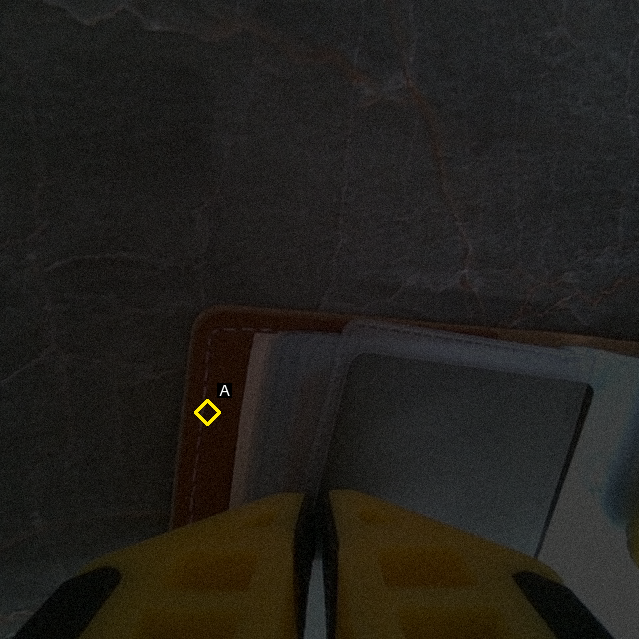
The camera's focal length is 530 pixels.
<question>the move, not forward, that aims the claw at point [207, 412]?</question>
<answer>1.8 centimetres left / 2.1 centimetres up.</answer>
